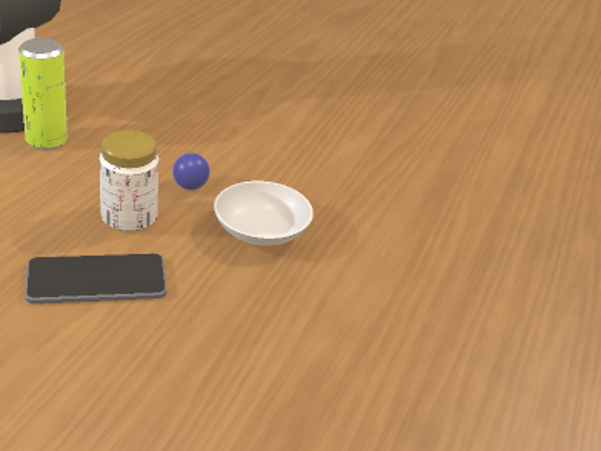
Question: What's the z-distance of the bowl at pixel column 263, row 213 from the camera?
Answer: That's 41.3 inches.

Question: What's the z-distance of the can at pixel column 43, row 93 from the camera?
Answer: That's 42.0 inches.

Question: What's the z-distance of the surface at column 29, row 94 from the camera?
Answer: That's 42.1 inches.

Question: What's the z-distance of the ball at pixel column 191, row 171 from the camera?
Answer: That's 41.3 inches.

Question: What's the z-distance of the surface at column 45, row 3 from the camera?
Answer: That's 43.4 inches.

